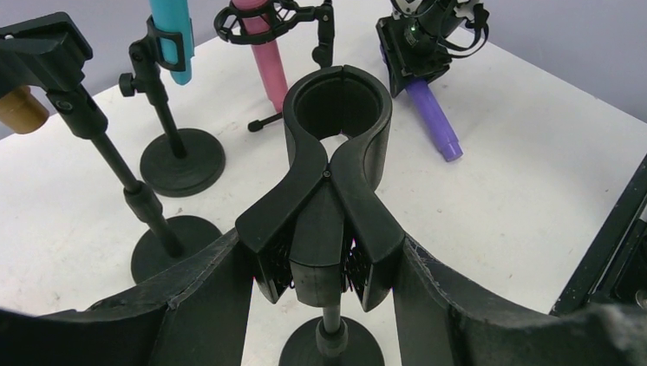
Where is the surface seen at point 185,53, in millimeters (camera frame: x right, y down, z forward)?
(-139, -130, 385)

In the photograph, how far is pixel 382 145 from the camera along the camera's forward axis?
0.15 metres

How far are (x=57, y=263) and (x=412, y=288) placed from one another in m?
0.49

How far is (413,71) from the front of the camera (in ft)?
1.78

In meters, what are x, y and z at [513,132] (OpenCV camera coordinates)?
(0.308, -0.082, 0.598)

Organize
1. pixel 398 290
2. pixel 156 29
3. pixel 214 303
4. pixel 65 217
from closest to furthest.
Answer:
pixel 214 303 → pixel 398 290 → pixel 156 29 → pixel 65 217

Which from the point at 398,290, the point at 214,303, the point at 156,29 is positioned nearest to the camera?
the point at 214,303

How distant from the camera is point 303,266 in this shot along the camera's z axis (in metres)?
0.11

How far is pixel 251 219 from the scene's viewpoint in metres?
0.12

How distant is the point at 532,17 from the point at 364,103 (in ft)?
2.34

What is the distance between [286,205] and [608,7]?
0.75 m

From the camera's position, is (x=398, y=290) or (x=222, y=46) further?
(x=222, y=46)

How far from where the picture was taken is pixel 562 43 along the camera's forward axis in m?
0.69

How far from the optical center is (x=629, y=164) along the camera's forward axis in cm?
56.4

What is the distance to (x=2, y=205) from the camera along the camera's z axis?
19.49 inches

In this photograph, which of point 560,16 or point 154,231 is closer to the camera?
point 154,231

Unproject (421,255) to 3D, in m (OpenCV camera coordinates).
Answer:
(0.029, 0.021, 0.109)

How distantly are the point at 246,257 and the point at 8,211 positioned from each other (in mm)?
530

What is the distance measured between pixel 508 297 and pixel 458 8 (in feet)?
1.14

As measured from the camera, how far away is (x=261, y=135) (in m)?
0.58

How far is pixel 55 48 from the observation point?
0.21m

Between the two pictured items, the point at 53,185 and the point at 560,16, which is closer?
the point at 53,185

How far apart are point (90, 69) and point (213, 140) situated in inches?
9.70
